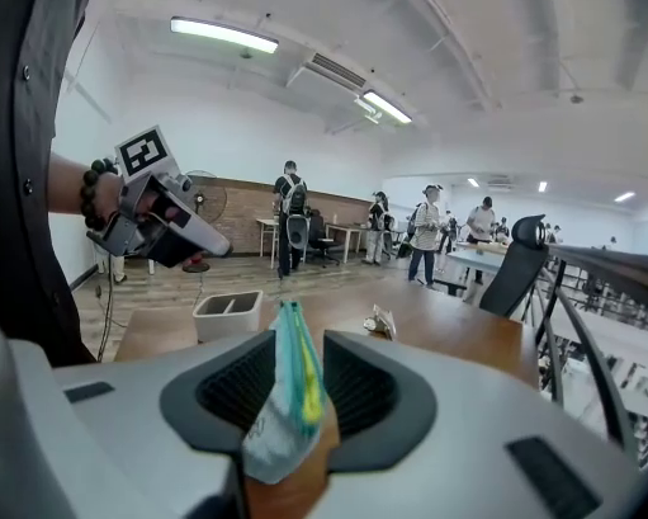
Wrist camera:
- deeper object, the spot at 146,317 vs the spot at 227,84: spot at 227,84
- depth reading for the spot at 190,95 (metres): 1.93
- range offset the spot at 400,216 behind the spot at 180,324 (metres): 4.92
